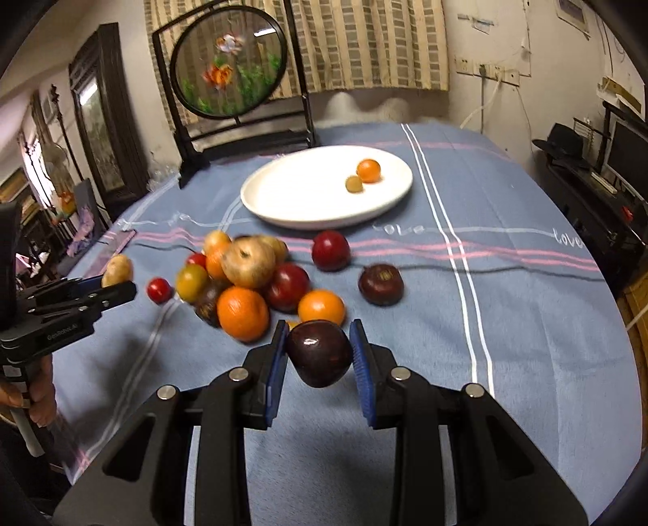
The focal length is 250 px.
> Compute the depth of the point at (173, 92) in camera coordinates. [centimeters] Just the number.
43.8
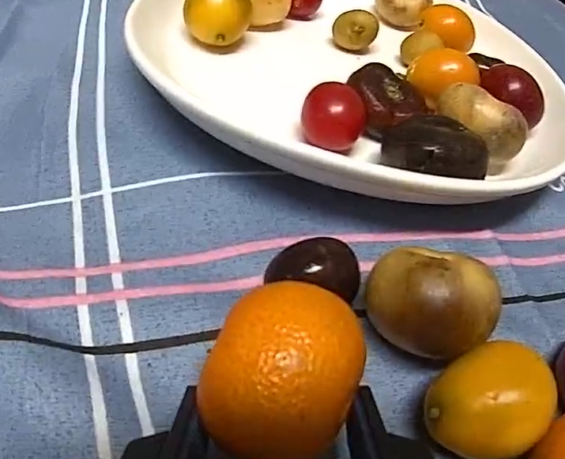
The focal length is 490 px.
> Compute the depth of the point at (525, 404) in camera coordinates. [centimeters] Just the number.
11.6
